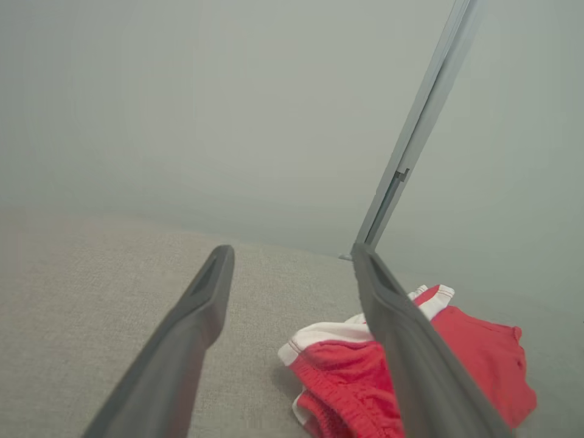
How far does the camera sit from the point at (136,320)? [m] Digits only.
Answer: 0.257
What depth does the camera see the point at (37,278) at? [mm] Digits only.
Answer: 272
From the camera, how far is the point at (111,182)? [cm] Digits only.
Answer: 65.0
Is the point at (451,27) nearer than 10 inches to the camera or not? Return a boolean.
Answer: false
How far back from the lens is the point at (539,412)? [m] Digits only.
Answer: 0.282
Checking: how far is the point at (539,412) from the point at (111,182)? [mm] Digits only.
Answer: 778
